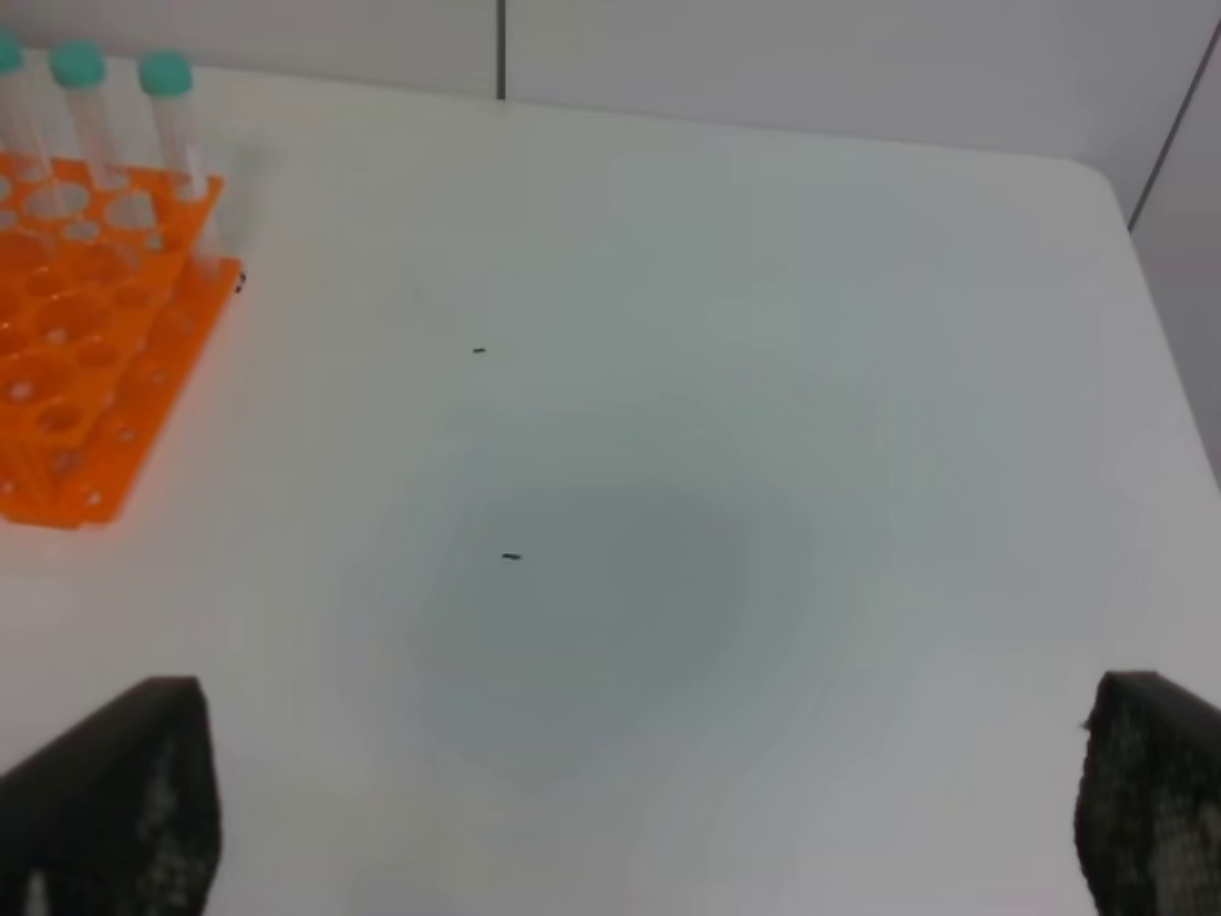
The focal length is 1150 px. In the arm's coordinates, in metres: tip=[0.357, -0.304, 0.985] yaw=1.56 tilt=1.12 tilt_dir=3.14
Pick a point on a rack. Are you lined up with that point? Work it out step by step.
Rack: pixel (86, 365)
Spot straight below the gripper: below the image
Gap right in the image ≈ -0.213 m
Gap up in the image ≈ 0.280 m
Image right, in the arm's axes = (cos(yaw), sin(yaw)) = (cos(1.56), sin(1.56)) = (0.011, 1.000)
Image up, in the arm's axes = (-sin(yaw), cos(yaw)) = (-1.000, 0.011)
Move = gap right * image right + gap up * image up = -0.213 * (0.011, 1.000) + 0.280 * (-1.000, 0.011) = (-0.282, -0.210) m
Target = tip + move = (0.357, -0.304) + (-0.282, -0.210) = (0.075, -0.514) m
Distance to move = sqrt((-0.282)^2 + (-0.210)^2) = 0.352 m
Lined up (within 0.02 m)? 0.352 >= 0.02, so no
